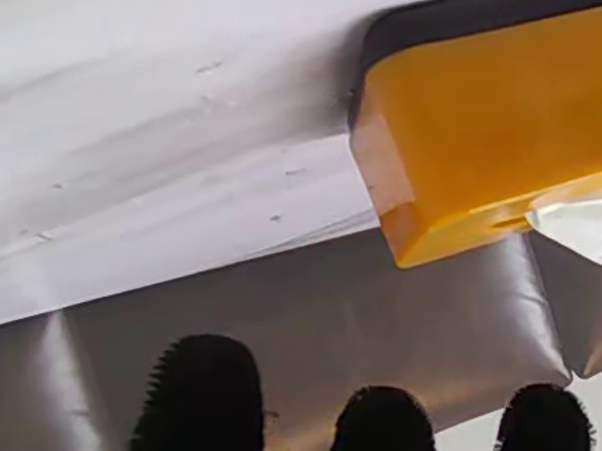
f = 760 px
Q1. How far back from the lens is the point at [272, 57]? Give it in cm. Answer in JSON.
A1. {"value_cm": 28.9}

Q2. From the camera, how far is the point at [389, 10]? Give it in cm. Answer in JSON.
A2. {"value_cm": 27.6}

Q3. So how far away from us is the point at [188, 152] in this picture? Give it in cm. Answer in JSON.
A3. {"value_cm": 35.6}

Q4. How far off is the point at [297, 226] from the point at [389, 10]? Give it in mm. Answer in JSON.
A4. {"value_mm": 297}

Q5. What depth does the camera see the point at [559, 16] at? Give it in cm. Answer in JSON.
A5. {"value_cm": 28.3}

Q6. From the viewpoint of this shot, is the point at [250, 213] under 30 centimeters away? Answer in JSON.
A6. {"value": false}

